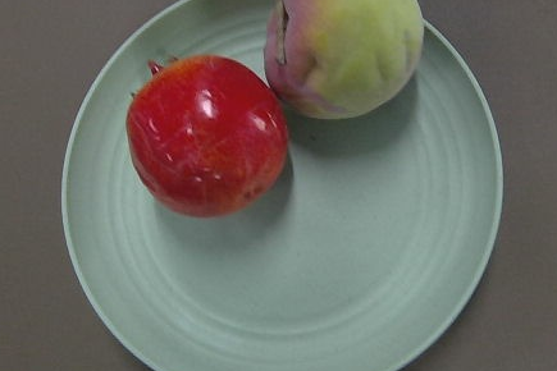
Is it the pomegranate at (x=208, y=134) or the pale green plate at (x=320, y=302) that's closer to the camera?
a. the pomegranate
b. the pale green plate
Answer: a
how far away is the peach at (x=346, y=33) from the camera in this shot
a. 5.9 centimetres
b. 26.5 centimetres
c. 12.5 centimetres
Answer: b
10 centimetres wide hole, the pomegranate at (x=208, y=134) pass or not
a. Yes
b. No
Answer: a
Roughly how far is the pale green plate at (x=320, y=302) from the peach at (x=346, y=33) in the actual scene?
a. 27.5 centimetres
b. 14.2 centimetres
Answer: b
